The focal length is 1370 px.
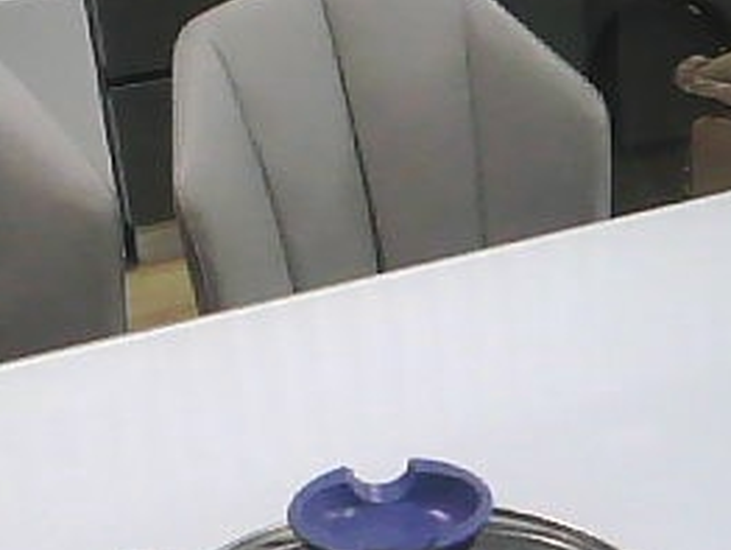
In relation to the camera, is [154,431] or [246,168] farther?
[246,168]

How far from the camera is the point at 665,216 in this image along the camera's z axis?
1092 millimetres

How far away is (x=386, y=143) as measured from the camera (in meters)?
1.48

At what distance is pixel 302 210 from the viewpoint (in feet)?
4.69

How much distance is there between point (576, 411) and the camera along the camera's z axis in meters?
0.77

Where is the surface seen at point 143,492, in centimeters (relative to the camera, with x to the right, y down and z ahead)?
(-11.8, 11.6, 72.2)

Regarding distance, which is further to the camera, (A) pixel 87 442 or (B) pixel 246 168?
(B) pixel 246 168

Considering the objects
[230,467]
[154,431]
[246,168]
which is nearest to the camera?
[230,467]

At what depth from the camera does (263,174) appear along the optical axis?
1.40 meters

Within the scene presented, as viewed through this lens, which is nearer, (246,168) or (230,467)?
(230,467)

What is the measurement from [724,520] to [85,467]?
0.34 meters

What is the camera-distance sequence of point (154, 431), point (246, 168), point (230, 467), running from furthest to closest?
point (246, 168), point (154, 431), point (230, 467)

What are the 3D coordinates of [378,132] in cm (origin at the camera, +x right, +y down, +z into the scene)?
(1.3, -15.2, 148.0)

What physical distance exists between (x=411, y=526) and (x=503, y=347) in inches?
18.64

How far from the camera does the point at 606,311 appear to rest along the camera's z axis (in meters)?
0.91

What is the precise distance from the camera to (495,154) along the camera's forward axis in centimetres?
148.2

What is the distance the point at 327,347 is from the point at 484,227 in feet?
2.07

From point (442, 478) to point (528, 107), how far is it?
108.3cm

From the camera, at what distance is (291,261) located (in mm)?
1417

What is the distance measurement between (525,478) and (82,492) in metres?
0.23

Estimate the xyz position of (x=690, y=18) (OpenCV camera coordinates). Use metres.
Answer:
(0.525, -0.414, 2.283)

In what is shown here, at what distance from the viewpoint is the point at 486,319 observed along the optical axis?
91.6cm

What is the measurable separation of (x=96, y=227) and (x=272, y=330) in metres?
0.40
